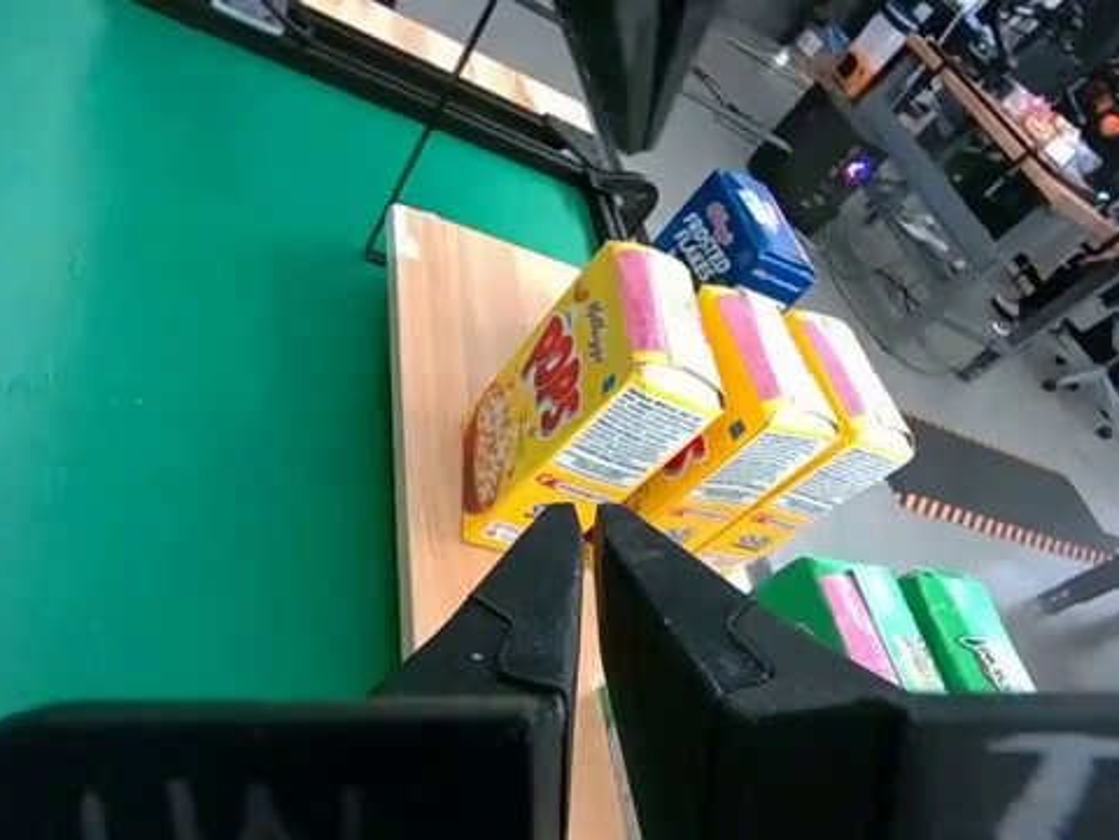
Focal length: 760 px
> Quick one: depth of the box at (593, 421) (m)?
About 0.266 m.
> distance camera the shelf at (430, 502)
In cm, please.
About 33.0 cm.
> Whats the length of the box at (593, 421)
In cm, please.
About 13.9 cm.
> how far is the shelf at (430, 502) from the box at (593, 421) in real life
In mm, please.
About 99 mm.
